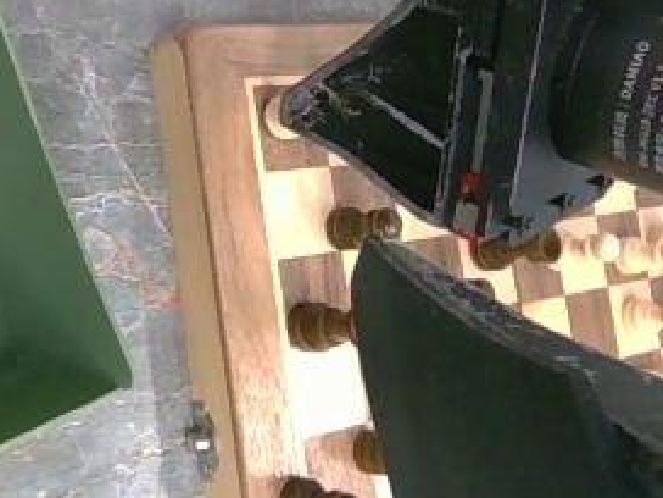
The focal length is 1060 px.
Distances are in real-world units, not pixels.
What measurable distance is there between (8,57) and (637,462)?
218 mm

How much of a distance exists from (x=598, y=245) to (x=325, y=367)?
158 millimetres

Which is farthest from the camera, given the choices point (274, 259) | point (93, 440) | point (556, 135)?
point (274, 259)

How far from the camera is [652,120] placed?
262 millimetres

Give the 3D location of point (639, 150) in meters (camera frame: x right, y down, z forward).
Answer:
(0.070, -0.024, 0.268)

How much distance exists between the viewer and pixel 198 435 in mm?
372

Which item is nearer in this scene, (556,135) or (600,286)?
(556,135)

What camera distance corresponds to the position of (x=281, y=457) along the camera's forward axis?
1.215ft

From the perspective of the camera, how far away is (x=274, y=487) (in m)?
0.368

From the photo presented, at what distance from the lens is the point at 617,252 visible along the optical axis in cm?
49.4

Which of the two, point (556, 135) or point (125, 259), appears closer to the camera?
point (556, 135)

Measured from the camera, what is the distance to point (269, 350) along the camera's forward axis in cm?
37.0

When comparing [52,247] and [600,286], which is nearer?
[52,247]

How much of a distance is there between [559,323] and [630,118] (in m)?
0.215

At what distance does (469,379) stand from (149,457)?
0.876 ft

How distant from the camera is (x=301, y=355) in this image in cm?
37.9

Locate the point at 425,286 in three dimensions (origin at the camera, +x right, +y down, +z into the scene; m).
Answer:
(0.010, 0.004, 0.128)

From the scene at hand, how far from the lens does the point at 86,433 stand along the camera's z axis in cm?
34.8

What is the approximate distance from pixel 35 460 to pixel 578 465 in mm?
271

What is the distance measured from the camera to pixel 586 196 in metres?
0.310

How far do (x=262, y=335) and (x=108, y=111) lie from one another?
93mm

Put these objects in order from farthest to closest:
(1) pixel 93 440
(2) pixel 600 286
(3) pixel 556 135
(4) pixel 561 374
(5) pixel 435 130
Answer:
(2) pixel 600 286, (1) pixel 93 440, (5) pixel 435 130, (3) pixel 556 135, (4) pixel 561 374

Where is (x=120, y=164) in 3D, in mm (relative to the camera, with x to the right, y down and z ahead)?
(-73, -29, 363)
